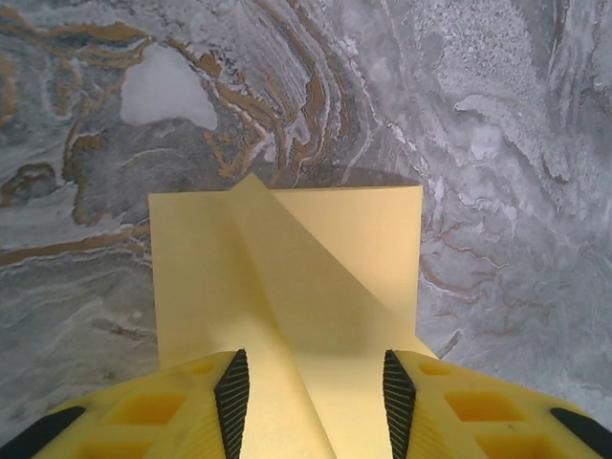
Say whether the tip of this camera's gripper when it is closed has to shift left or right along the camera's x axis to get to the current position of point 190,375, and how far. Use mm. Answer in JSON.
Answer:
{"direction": "left", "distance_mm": 25}

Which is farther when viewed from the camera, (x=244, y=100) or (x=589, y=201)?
(x=589, y=201)

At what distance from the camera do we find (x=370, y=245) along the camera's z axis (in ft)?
0.414

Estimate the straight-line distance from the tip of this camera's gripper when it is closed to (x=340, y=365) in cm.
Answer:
3.5

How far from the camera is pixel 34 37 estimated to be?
0.070 meters

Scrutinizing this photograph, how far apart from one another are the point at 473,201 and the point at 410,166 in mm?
45

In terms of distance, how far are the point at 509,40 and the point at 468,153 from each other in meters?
0.056

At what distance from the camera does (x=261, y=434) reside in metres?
0.113

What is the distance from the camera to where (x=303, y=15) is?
10.2cm

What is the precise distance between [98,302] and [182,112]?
1.85 inches

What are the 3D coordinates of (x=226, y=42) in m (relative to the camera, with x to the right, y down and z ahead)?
(-0.021, -0.046, 0.091)

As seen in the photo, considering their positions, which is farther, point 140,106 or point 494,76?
point 494,76

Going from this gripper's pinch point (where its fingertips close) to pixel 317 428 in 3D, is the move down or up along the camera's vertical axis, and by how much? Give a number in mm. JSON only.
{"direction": "down", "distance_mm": 32}

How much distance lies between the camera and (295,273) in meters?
0.111

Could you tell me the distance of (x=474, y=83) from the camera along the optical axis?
0.498 ft

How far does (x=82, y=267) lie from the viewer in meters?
0.079

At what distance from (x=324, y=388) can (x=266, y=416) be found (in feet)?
0.070

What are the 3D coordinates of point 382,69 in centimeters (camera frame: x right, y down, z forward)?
(2.4, -5.2, 12.2)

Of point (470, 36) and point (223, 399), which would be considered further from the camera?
point (470, 36)

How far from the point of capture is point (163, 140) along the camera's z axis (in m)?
0.086

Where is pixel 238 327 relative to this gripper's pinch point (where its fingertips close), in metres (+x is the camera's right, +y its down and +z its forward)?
(-0.021, -0.008, 0.010)

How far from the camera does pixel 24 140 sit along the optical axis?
0.232 feet

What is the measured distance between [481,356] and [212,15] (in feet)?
0.608

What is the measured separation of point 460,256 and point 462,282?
0.013m

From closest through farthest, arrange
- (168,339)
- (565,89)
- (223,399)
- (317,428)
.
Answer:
1. (223,399)
2. (168,339)
3. (317,428)
4. (565,89)

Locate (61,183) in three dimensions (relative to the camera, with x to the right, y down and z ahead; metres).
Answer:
(-0.050, -0.010, 0.075)

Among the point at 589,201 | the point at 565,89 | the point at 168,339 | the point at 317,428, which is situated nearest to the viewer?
the point at 168,339
